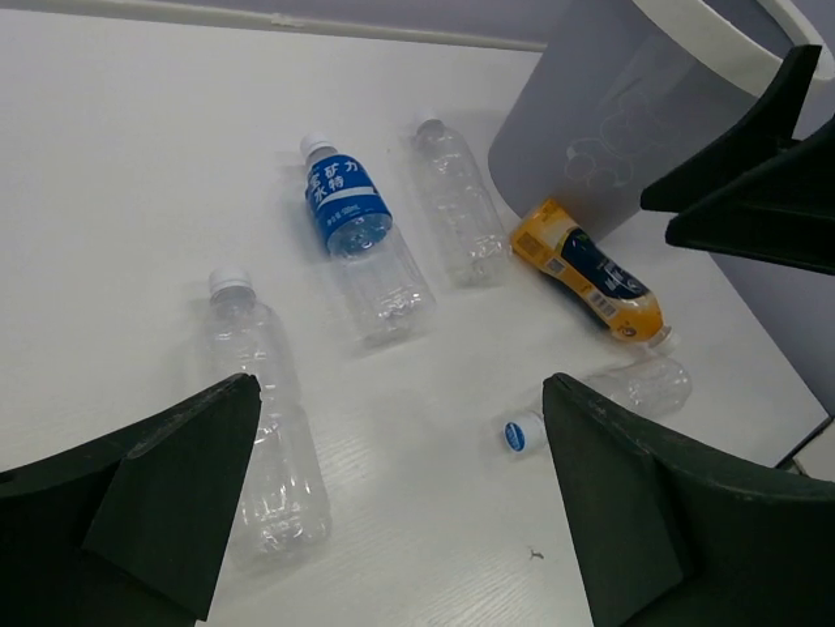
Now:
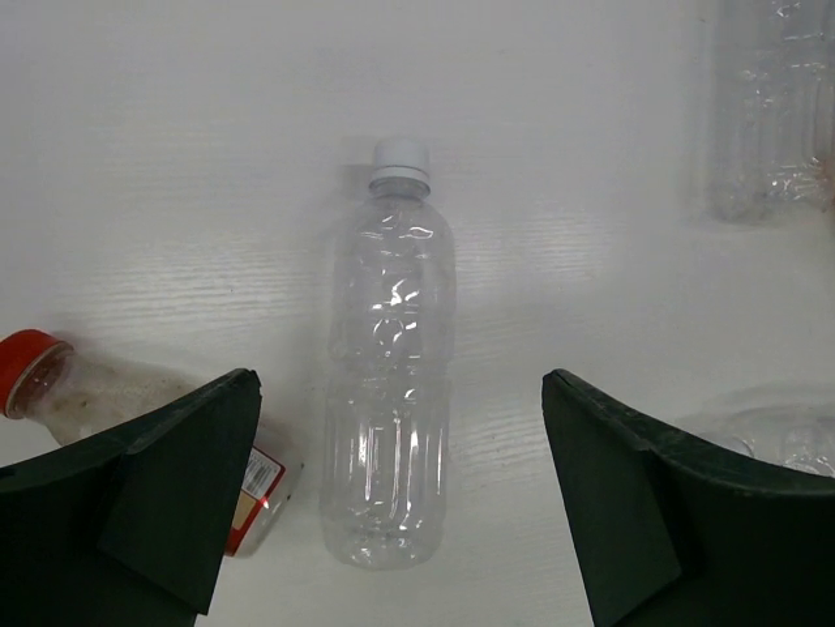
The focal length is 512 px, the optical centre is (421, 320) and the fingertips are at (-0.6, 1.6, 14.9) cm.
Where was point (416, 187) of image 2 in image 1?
[244, 290]
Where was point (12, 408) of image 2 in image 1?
out of view
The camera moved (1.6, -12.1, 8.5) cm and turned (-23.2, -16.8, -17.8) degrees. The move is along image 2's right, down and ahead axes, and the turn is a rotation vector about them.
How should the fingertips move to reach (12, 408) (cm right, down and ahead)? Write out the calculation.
In image 1: out of view, so can't triangulate
Depth ≈ 22.7 cm
Right of the camera ≈ -18.4 cm
Down from the camera ≈ 3.9 cm
Offset = (right, down, depth) − fingertips = (-18.4, 3.9, 22.7) − (-0.6, 1.6, 14.9) = (-17.8, 2.3, 7.8) cm
Would the fingertips close on that exact spot? no
